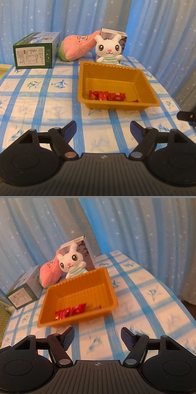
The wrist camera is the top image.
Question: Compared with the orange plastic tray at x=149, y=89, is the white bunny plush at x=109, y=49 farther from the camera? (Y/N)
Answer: Y

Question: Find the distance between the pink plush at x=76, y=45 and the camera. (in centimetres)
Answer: Approximately 50.2 centimetres.

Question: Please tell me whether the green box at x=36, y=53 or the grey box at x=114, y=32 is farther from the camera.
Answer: The grey box.

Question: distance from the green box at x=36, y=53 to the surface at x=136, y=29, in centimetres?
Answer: Best guess: 66.3 centimetres.

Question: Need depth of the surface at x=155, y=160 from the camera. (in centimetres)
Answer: 5.0 centimetres or so.

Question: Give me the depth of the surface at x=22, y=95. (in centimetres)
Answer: That's 33.8 centimetres.

